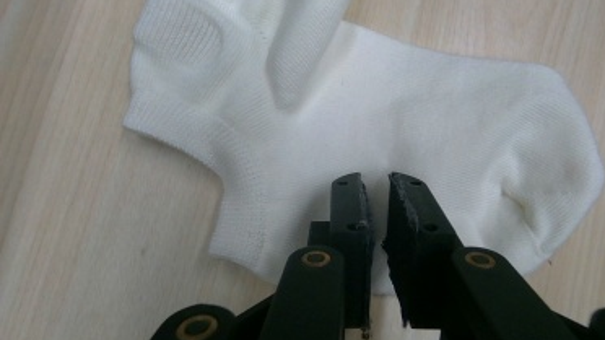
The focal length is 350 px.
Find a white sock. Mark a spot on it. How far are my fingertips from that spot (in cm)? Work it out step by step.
Where the fingertips would meet: pixel (375, 202), depth ≈ 11.4 cm
White sock: pixel (290, 96), depth ≈ 11.5 cm
Forward = object depth - fingertip depth = 11.5 - 11.4 = 0.1 cm
Right of the fingertips ≈ -2.7 cm
Down from the fingertips ≈ -3.4 cm
Distance = sqrt(forward^2 + right^2 + down^2) = sqrt(0.1^2 + (-2.7)^2 + (-3.4)^2) = 4.3 cm
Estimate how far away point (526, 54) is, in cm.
12.8
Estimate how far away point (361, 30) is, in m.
0.121
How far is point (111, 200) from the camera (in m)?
0.106
